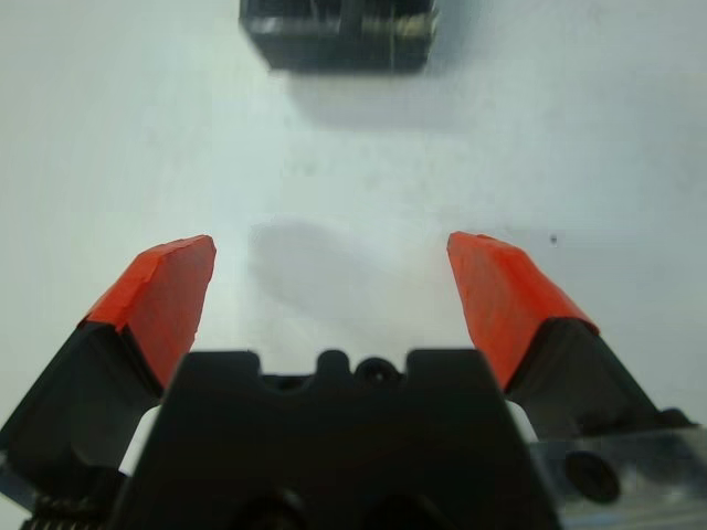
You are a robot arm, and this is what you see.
Question: Depth reading at the surface at <302, 345>? No need to be exact. Use a full sentence.
Answer: The z-distance from the camera to the surface at <302, 345> is 14 cm.

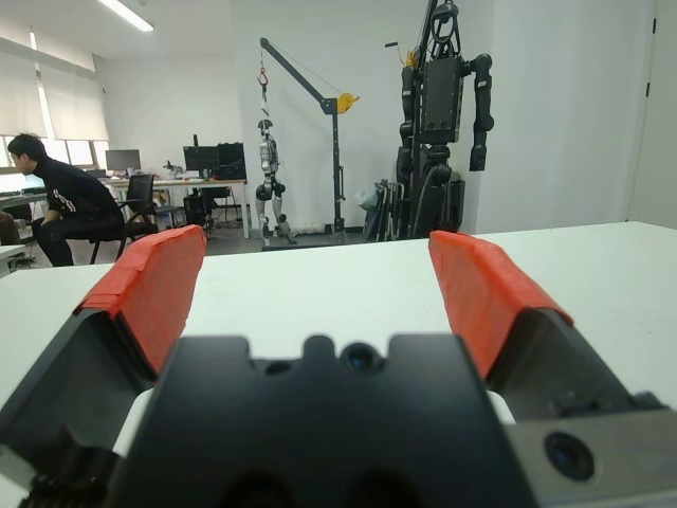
Question: Depth reading at the surface at <61, 72>? No need to be exact. Use a full sentence.
Answer: The z-distance from the camera to the surface at <61, 72> is 397 cm.

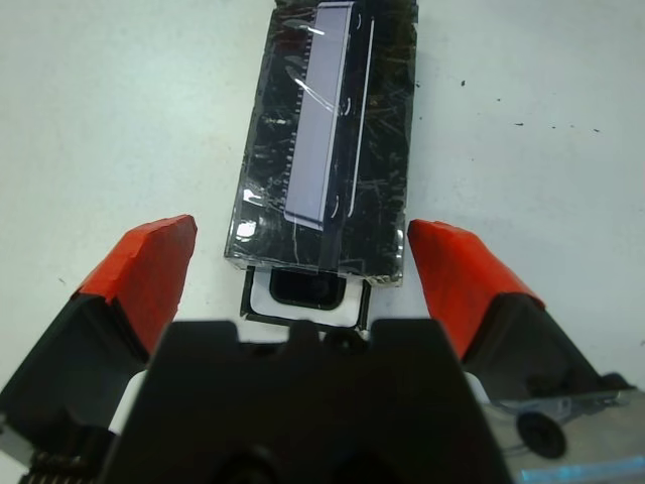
Question: Depth reading at the surface at <139, 281>? No need to be exact. Use a full sentence.
Answer: The z-distance from the camera to the surface at <139, 281> is 8 cm.

